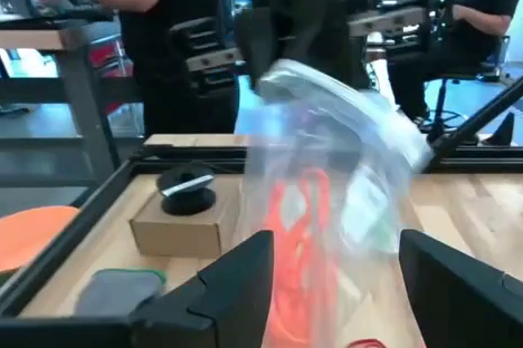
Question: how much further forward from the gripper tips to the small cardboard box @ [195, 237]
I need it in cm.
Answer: 28.1 cm

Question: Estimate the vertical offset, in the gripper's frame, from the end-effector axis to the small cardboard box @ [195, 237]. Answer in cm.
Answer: 14.5 cm down

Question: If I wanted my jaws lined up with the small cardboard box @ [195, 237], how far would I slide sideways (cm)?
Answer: 14.3 cm left

